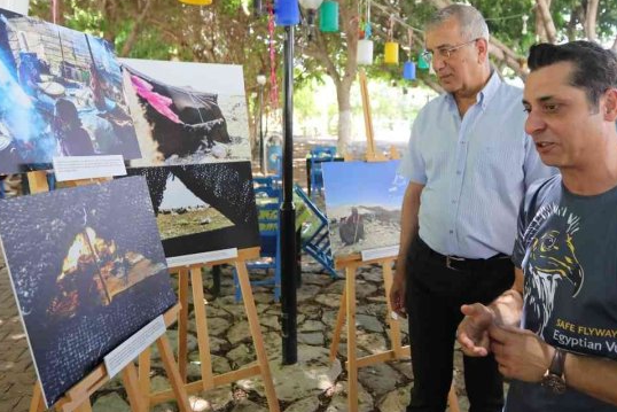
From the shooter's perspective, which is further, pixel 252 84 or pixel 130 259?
pixel 252 84

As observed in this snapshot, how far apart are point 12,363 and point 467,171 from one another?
13.3ft

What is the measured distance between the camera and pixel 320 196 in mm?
9548

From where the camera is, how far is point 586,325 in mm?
1077

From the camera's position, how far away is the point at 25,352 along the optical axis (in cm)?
448

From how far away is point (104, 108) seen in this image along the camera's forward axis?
2.13 m

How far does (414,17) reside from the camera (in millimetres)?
10455

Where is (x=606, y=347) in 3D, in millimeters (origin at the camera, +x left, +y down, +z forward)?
(-730, 346, 1046)

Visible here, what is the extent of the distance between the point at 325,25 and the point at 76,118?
3.40 meters

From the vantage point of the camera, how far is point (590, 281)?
41.5 inches

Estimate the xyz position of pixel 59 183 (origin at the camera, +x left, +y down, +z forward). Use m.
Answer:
(0.98, -0.11, 1.99)

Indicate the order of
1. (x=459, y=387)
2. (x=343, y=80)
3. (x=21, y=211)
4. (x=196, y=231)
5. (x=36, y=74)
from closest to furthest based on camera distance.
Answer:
(x=21, y=211), (x=36, y=74), (x=196, y=231), (x=459, y=387), (x=343, y=80)

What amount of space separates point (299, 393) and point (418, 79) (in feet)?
49.6

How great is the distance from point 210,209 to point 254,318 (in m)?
0.67

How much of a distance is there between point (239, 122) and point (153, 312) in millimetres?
1302

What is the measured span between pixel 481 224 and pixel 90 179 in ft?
5.49

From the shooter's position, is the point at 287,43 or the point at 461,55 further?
the point at 287,43

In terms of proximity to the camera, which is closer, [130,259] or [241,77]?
[130,259]

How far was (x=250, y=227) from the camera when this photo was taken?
9.40ft

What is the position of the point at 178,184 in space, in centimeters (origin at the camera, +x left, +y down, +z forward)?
(71, -14, 269)

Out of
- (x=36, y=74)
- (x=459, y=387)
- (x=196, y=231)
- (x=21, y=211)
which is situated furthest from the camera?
(x=459, y=387)

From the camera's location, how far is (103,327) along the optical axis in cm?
173

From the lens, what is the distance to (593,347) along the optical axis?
1071 millimetres
